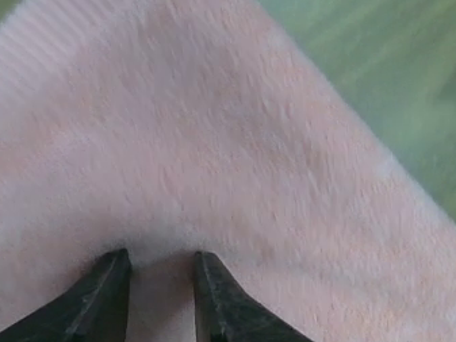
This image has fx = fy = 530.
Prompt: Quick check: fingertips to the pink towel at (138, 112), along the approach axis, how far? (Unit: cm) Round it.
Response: 3

